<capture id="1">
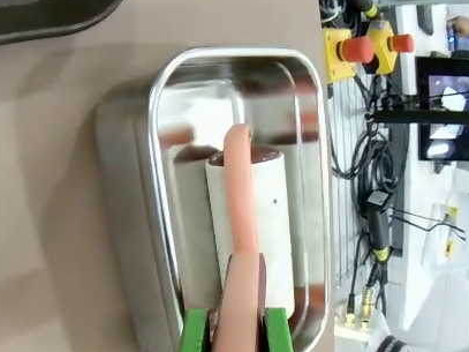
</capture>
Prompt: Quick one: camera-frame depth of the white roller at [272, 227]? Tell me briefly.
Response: The camera is 0.222 metres from the white roller at [272, 227].

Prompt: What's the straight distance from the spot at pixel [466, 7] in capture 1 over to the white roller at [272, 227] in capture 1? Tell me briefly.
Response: It's about 1.691 metres.

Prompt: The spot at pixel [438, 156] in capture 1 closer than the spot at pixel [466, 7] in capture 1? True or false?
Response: True

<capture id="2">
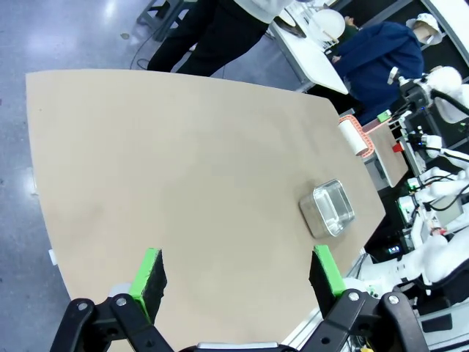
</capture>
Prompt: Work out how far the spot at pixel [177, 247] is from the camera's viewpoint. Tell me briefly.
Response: Roughly 0.389 metres from the viewpoint.

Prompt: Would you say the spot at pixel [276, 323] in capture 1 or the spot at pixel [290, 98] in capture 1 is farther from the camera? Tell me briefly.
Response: I think the spot at pixel [290, 98] in capture 1.

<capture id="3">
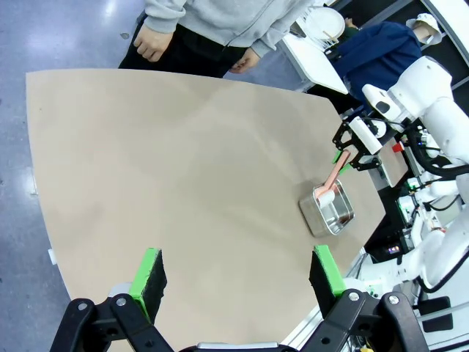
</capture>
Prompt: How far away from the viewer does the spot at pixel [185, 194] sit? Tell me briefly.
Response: Approximately 0.439 metres.

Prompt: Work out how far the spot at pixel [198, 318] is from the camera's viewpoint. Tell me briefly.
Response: It's roughly 0.357 metres from the lens.

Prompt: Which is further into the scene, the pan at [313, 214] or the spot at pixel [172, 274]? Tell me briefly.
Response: The pan at [313, 214] is the more distant one.

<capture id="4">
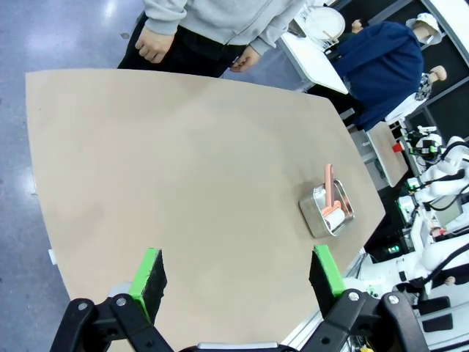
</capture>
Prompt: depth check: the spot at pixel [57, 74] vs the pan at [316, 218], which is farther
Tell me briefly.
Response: The farther one is the pan at [316, 218].

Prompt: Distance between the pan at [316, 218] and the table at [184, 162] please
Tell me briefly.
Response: roughly 0.333 metres

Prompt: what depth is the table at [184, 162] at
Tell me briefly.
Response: It's about 0.466 metres away.

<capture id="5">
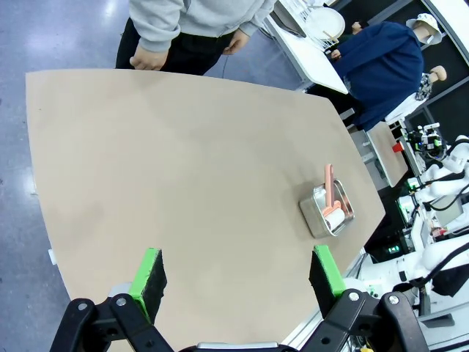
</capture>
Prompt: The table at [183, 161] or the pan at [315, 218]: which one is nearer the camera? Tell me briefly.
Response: the table

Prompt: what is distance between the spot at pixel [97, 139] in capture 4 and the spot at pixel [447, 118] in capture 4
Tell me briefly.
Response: Estimated: 4.969 metres.

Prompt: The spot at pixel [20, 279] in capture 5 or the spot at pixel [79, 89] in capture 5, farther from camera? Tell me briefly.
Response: The spot at pixel [20, 279] in capture 5 lies farther out.

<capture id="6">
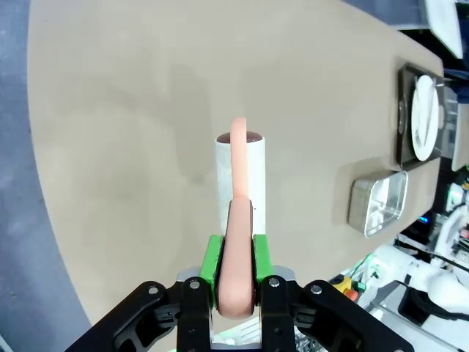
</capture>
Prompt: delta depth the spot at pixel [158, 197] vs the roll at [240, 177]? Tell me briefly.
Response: My estimate is 0.134 metres.

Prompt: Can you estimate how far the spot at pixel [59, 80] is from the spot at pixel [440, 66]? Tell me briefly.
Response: I get 1.124 metres.

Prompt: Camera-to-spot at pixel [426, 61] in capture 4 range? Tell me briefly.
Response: 3.306 metres or so.

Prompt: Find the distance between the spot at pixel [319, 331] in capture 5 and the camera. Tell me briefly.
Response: Maybe 0.079 metres.

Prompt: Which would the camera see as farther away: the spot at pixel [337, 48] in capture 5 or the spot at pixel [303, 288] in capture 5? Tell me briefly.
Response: The spot at pixel [337, 48] in capture 5, by depth.

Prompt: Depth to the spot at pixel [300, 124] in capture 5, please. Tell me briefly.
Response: I'd say 0.834 metres.

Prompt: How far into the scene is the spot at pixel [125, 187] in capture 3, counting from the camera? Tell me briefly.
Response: 0.373 metres from the camera.

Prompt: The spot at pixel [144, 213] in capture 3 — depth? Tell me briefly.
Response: Depth: 0.378 metres.

